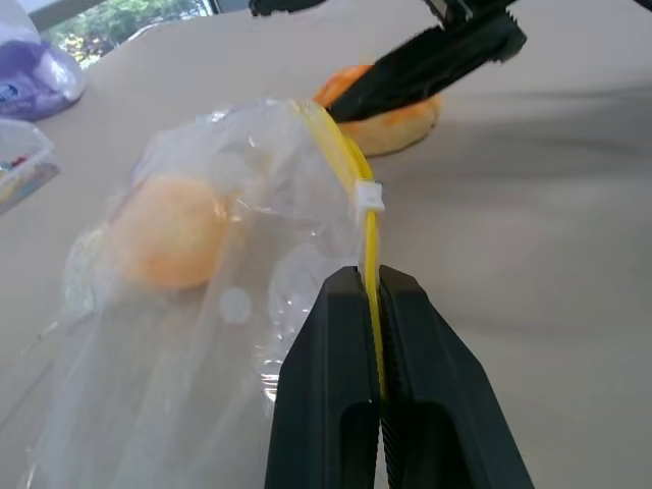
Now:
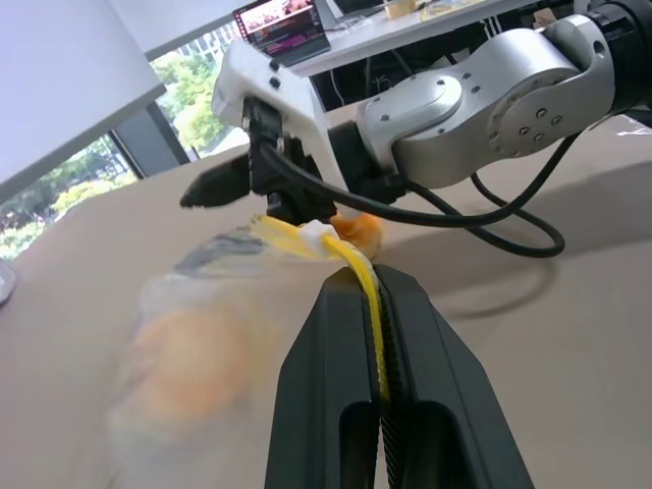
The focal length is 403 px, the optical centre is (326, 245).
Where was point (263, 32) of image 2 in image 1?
out of view
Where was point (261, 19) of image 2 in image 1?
out of view
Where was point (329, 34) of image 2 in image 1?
out of view
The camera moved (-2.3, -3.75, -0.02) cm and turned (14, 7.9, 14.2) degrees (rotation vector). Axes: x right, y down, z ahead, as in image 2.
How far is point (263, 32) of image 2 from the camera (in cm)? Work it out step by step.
Match in image 1: out of view, so can't triangulate
Depth by eye ≈ 102.3 cm
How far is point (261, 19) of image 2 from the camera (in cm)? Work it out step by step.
Match in image 1: out of view, so can't triangulate
Depth by eye ≈ 101.0 cm
